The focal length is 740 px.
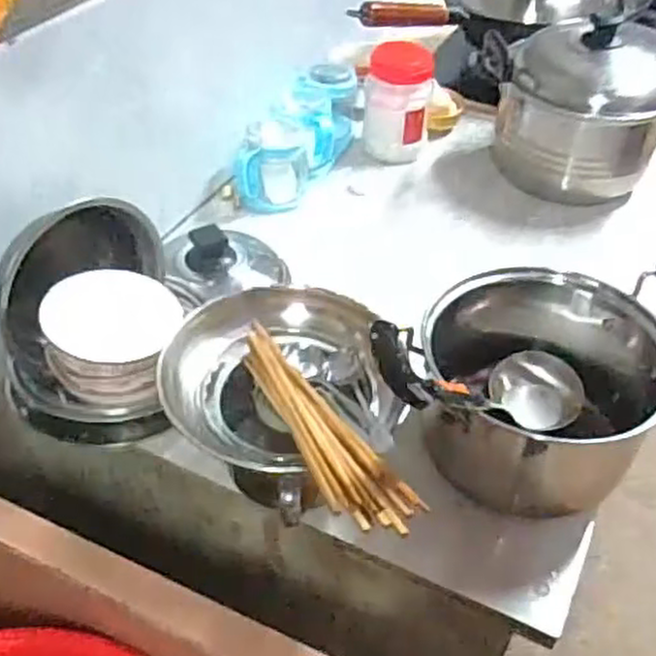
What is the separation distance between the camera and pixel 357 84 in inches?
45.62

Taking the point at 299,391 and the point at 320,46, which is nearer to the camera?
the point at 299,391

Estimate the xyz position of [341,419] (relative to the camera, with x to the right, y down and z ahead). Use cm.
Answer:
(1.1, 7.4, 59.7)

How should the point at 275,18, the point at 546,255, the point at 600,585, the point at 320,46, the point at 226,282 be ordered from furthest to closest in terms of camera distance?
the point at 600,585 → the point at 320,46 → the point at 275,18 → the point at 546,255 → the point at 226,282

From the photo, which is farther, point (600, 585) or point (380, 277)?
point (600, 585)

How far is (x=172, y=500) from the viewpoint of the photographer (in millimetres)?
784

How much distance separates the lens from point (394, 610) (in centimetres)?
70.1

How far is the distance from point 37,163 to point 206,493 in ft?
1.218

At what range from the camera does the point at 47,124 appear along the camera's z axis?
757mm

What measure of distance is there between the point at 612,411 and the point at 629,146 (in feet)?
1.531

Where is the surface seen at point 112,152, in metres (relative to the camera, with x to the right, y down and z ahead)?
(-0.241, -0.194, 0.859)

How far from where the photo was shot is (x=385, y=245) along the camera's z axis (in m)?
1.012

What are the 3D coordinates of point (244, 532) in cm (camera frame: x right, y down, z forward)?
(-8.5, 21.1, 75.2)

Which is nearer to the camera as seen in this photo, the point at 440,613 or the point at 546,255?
the point at 440,613

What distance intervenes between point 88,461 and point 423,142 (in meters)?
0.678

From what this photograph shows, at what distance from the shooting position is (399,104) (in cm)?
112.1

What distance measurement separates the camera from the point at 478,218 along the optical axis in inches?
41.32

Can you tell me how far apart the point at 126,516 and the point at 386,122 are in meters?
0.674

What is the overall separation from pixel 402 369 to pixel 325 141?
55.1 centimetres

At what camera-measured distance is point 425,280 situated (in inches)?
37.55

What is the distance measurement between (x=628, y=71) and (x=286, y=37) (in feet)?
1.597

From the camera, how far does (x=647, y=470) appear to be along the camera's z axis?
179.3 cm

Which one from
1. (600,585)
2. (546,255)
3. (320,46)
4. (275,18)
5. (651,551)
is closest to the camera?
(546,255)
